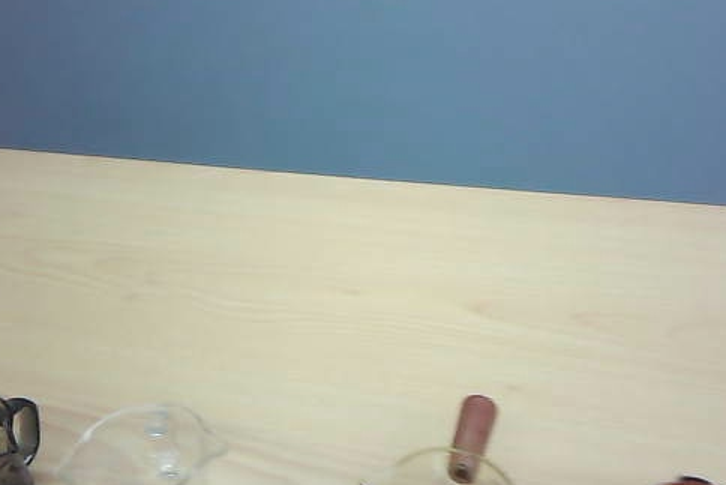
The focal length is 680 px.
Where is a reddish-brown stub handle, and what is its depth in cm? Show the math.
Location: (473, 434)
Opposite edges: (453, 434), (488, 443)
Apparent size = sqrt((488 - 453)**2 + (443 - 434)**2) = 36 px
True size ~ 1.7 cm
Distance = focal length * true size / apparent size = 680 * 1.7 / 36 = 32.1 cm
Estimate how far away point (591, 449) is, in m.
0.373
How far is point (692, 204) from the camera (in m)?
0.605
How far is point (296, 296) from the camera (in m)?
0.505
